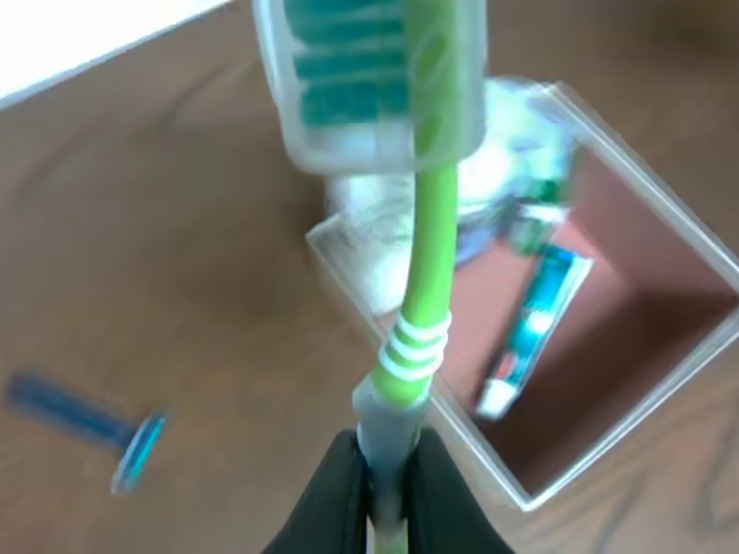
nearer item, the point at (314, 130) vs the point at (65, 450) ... the point at (314, 130)
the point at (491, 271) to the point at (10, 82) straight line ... 16.8 inches
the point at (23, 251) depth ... 15.2 inches
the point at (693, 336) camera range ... 12.5 inches
